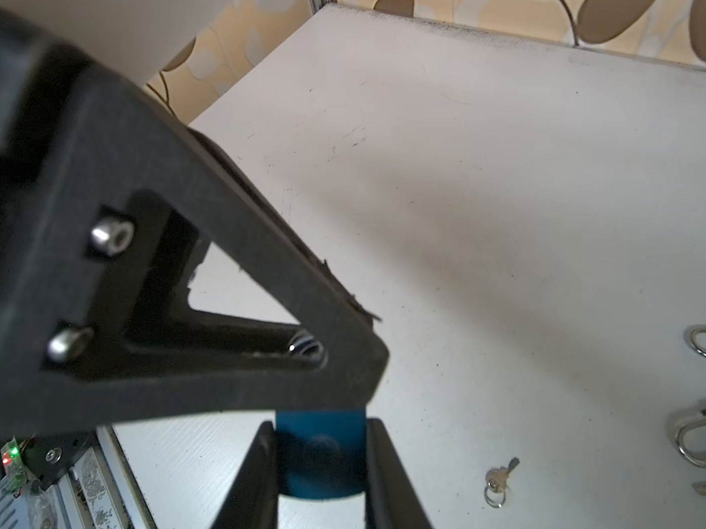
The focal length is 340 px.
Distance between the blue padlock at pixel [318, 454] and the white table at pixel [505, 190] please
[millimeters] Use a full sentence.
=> The blue padlock at pixel [318, 454] and the white table at pixel [505, 190] are 371 mm apart.
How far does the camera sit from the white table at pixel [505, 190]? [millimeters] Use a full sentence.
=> The distance from the camera to the white table at pixel [505, 190] is 386 mm.
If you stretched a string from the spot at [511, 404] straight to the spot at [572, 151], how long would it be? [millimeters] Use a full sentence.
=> The distance separating the spot at [511, 404] and the spot at [572, 151] is roughly 274 mm.
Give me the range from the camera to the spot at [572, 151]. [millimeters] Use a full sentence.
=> The spot at [572, 151] has a depth from the camera of 395 mm.
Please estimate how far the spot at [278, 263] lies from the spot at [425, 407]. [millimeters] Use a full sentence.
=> Measured in 3D, the distance from the spot at [278, 263] to the spot at [425, 407] is 268 mm.
